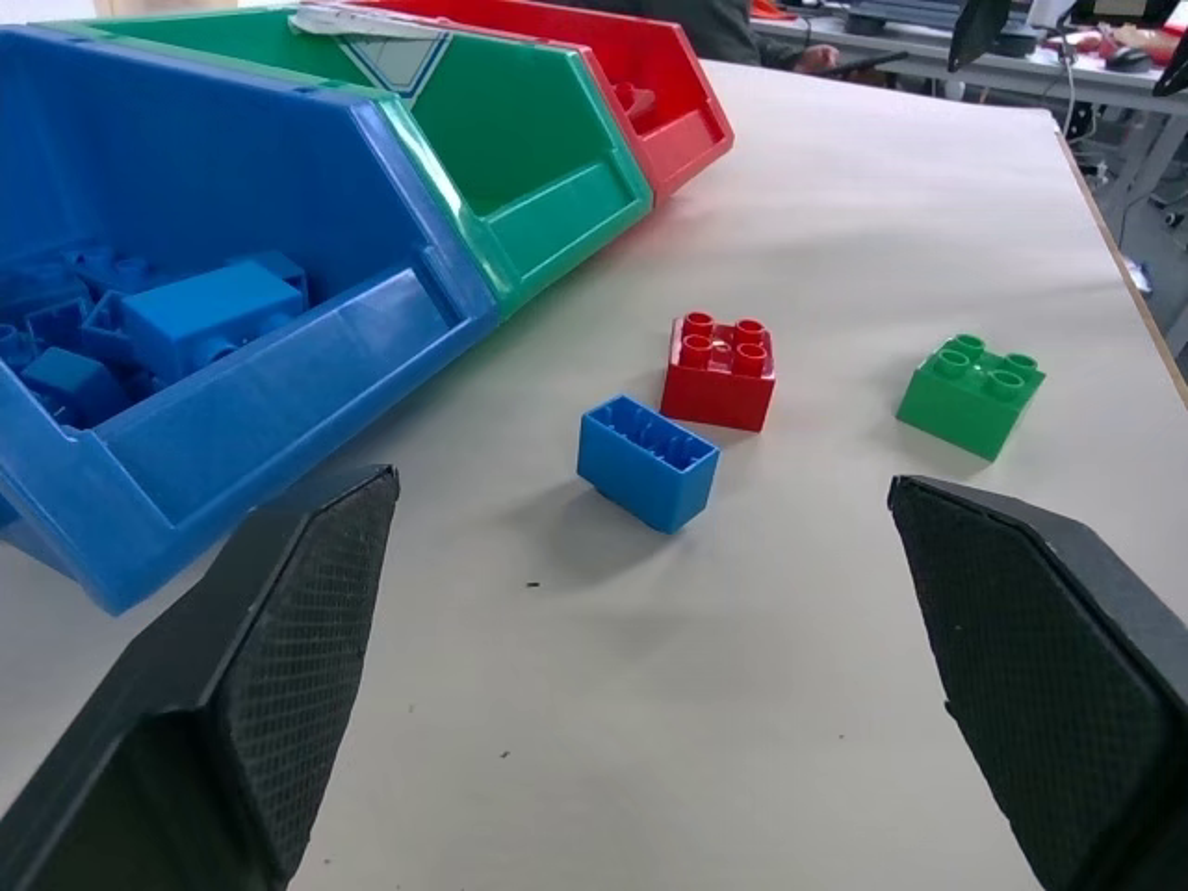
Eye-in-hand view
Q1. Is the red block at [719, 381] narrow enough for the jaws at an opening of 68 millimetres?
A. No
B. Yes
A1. B.

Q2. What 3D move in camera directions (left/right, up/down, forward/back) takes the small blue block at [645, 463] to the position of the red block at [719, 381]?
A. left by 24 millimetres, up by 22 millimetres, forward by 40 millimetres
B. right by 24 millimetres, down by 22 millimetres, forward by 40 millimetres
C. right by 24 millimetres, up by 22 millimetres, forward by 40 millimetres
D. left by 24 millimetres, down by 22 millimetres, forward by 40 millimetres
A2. C.

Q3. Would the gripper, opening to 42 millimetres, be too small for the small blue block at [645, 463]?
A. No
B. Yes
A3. A.

